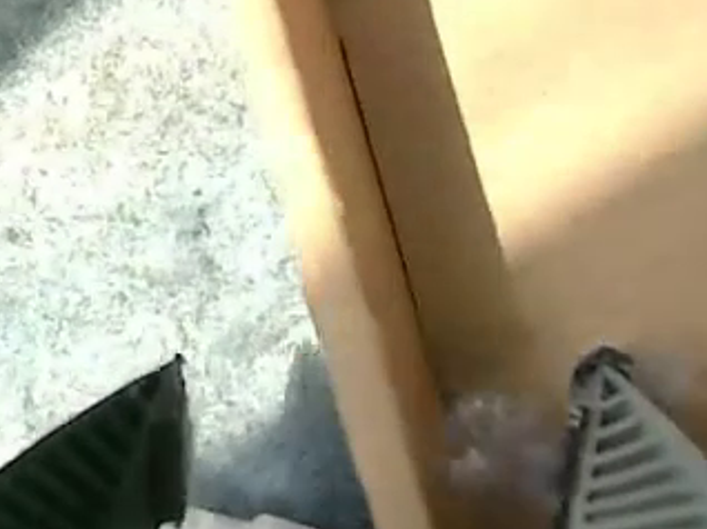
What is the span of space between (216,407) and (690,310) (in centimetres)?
6.6

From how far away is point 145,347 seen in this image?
5.82 inches

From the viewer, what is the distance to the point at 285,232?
14.3cm

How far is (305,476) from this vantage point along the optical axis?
0.488ft

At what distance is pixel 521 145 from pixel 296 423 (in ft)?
0.166

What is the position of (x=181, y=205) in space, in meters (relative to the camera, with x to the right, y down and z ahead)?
(-0.025, -0.009, 0.144)

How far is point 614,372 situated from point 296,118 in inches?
1.98

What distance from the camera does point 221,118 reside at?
0.456 ft

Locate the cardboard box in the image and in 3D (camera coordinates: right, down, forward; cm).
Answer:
(347, 136), at (-0.1, -1.6, 12.3)

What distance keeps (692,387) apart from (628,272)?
0.057 feet

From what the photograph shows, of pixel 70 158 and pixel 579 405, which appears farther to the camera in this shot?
pixel 70 158

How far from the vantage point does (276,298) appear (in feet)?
0.476

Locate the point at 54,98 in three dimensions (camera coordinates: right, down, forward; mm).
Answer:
(-44, -24, 143)

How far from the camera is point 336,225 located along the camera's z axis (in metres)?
0.106

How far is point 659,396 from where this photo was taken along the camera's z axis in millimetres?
140

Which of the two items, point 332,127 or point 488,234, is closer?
point 332,127

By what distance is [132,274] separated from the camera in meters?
0.146

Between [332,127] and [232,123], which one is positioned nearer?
[332,127]
